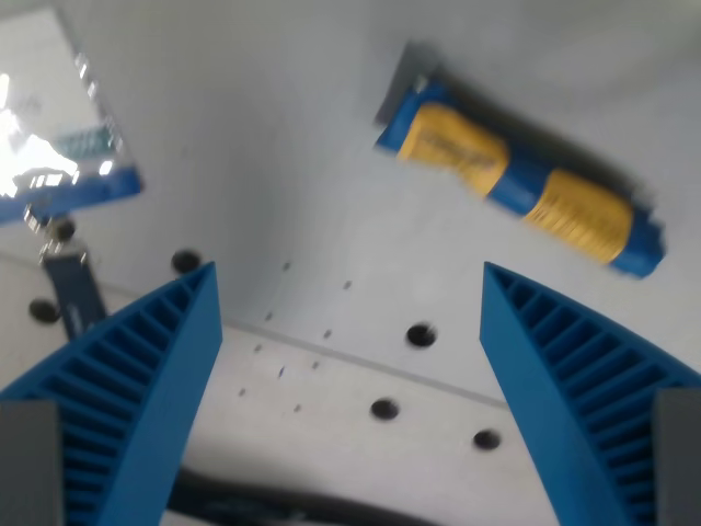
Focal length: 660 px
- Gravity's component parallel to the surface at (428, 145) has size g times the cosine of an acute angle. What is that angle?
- ~72 deg
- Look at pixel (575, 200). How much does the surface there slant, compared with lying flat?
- ~28 deg
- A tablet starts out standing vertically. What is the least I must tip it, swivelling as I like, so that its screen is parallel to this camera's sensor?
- ~61 deg
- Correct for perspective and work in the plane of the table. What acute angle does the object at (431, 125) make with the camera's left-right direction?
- ~27 deg
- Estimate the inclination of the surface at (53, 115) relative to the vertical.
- ~89 deg
